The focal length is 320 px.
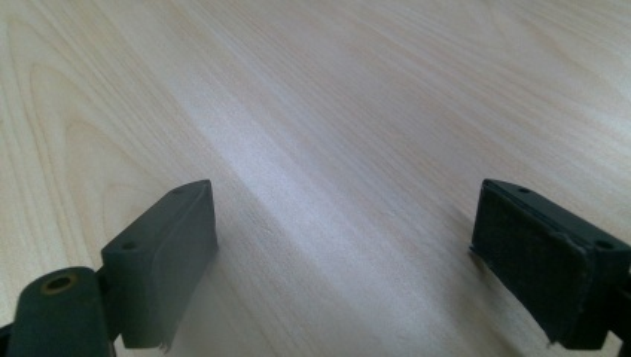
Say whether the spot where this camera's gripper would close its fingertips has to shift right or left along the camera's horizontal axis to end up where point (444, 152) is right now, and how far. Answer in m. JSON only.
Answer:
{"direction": "right", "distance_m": 0.038}

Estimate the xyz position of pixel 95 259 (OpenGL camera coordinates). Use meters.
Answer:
(-0.069, -0.026, -0.101)

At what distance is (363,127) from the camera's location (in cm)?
12.4

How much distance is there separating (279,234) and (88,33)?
0.138m

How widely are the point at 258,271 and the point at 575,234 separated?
0.079 meters

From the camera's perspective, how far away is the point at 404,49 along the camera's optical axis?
0.474 feet

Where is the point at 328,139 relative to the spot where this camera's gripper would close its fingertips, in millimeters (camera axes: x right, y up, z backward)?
(-4, 21, -9)

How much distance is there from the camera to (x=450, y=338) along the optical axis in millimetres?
89

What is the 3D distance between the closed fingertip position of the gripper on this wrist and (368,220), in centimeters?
1.3

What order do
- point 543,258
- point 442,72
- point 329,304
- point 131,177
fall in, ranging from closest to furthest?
point 543,258 → point 329,304 → point 131,177 → point 442,72

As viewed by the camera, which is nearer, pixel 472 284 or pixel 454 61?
pixel 472 284

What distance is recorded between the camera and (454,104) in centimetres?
12.9

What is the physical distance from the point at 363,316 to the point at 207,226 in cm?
5.0

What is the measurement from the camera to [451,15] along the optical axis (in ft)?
0.511

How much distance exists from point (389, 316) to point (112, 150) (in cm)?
11.3

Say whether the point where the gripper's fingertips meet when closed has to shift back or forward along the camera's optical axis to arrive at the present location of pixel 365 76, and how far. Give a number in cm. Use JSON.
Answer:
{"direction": "forward", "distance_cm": 2.4}

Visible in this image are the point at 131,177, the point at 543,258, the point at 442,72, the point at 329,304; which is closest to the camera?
the point at 543,258

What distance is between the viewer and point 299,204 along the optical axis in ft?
0.358

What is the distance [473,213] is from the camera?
4.21 inches

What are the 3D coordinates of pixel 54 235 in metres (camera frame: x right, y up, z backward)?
(-0.085, -0.019, -0.105)

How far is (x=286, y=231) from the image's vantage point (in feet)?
0.343

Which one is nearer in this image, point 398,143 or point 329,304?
point 329,304

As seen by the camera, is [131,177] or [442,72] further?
[442,72]

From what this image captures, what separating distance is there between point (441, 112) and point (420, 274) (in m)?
0.065

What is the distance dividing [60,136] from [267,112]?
0.263 ft

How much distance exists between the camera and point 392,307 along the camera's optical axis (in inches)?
3.67

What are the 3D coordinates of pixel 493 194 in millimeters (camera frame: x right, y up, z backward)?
(44, -4, -79)
